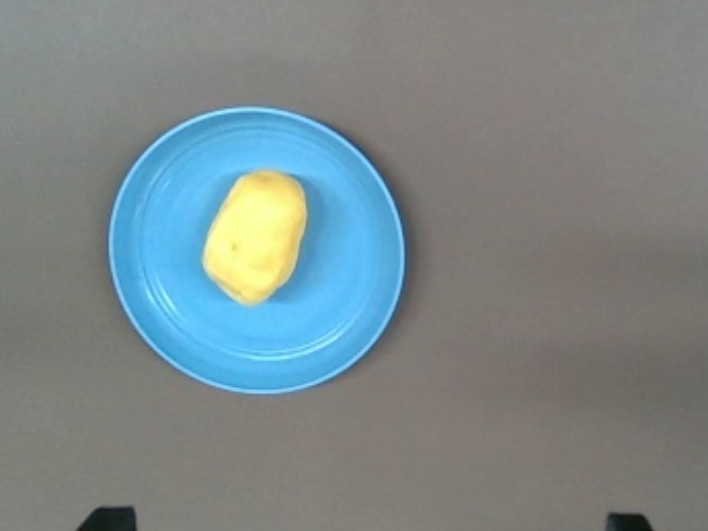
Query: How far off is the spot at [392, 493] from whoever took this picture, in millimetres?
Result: approximately 595 millimetres
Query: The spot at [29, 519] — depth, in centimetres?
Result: approximately 62.7 centimetres
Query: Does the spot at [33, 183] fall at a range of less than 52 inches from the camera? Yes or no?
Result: yes
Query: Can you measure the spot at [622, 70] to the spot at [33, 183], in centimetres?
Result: approximately 40.7 centimetres
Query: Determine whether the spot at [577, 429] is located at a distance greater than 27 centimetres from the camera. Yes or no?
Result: yes
